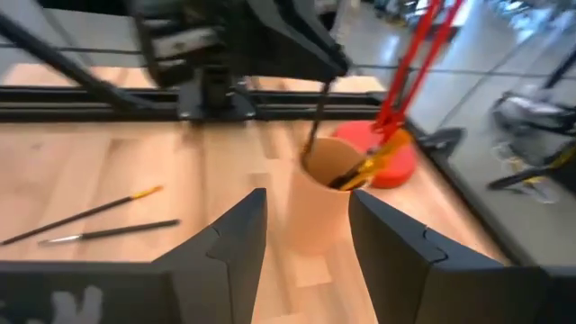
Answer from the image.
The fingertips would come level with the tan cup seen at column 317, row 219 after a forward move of 0.162 metres.
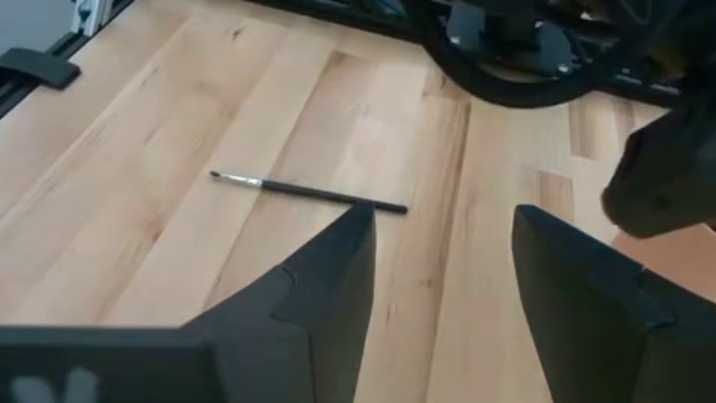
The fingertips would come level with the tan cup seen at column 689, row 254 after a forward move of 0.106 metres.
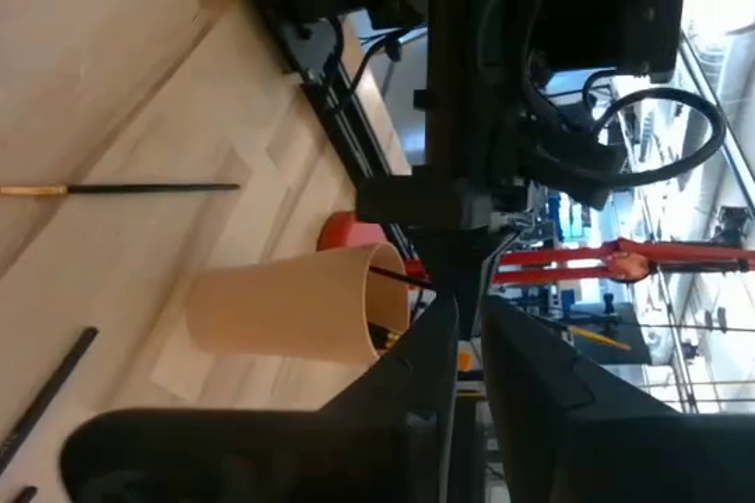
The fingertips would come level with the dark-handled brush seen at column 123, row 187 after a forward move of 0.155 metres.
